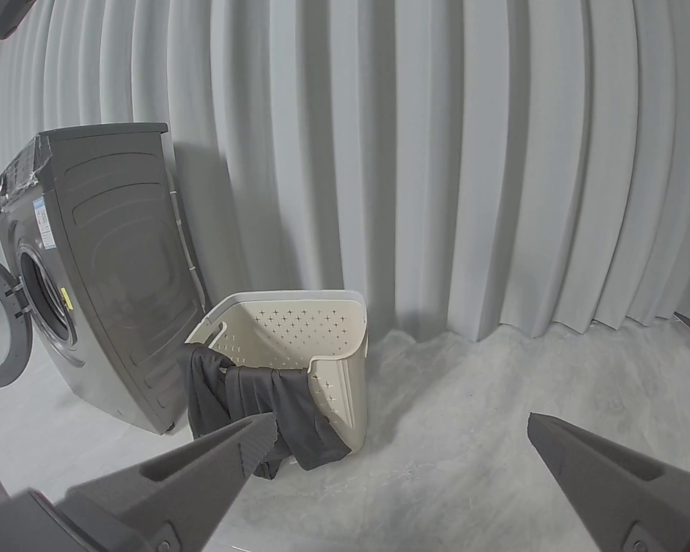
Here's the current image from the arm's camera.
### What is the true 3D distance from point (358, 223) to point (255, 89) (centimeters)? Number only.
54.7

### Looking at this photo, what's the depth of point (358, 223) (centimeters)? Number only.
83.3

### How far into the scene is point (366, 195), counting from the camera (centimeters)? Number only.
77.6

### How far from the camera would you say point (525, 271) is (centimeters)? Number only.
83.0

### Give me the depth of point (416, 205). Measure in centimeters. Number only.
79.2

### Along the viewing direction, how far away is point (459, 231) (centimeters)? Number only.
83.4

